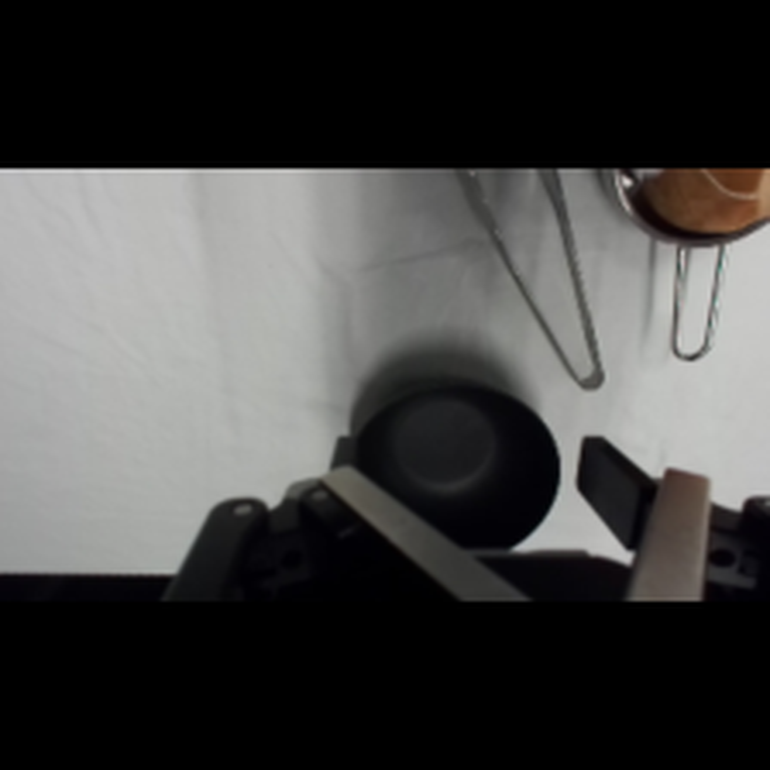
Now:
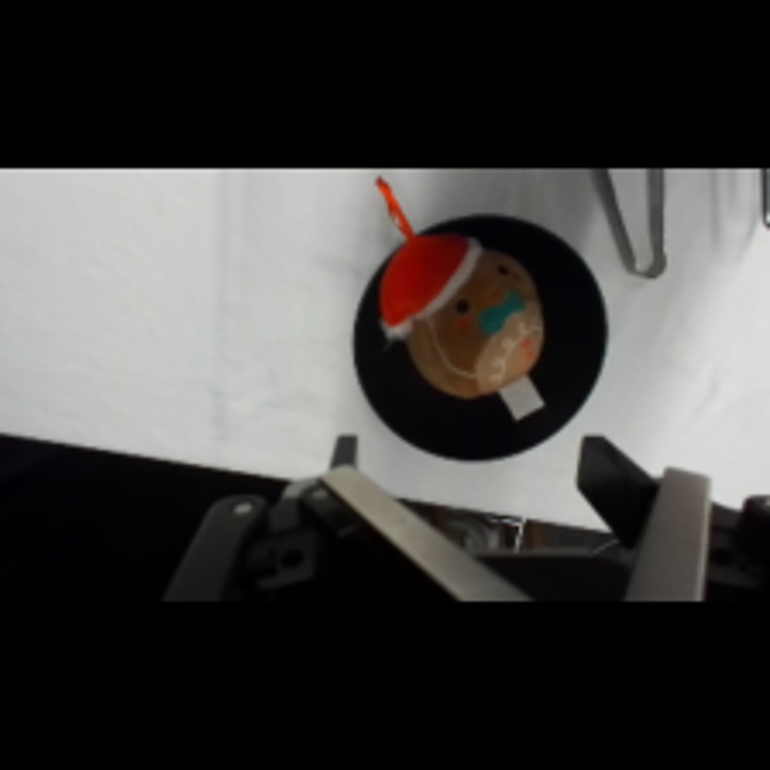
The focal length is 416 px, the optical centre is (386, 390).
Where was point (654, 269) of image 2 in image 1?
[595, 379]
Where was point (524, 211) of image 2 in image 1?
[475, 346]
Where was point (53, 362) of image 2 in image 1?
[84, 517]
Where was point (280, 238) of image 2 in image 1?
[266, 395]
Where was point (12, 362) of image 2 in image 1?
[47, 522]
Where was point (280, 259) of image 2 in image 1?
[269, 411]
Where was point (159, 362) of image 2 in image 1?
[179, 504]
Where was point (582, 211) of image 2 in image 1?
[526, 339]
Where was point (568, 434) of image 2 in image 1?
hidden
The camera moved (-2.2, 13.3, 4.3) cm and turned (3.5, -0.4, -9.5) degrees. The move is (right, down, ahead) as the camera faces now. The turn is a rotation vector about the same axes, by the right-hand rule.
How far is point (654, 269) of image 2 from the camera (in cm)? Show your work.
In image 1: (595, 379)
Lens distortion: small
Without the rotation = (595, 379) rotated by (-3.5, 0.4, 9.5) degrees = (596, 439)
Disparity in y = 439 - 269 = 170 px
Pixels from centre = 439 - 390 = 49 px
Depth = (focal length × move down - pixels from centre × move ahead) / disparity = (416 × 13.3 - 49 × 4.3) / 170 = (5532.8 - 210.7) / 170 = 5322.1 / 170 = 31.3 cm
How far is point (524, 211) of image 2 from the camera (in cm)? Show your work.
In image 1: (475, 346)
Lens distortion: small
Without the rotation = (475, 346) rotated by (-3.5, 0.4, 9.5) degrees = (482, 387)
Disparity in y = 387 - 211 = 176 px
Pixels from centre = 387 - 390 = -3 px
Depth = (focal length × move down - pixels from centre × move ahead) / disparity = (416 × 13.3 - (-3) × 4.3) / 176 = (5532.8 - (-12.9)) / 176 = 5545.7 / 176 = 31.5 cm
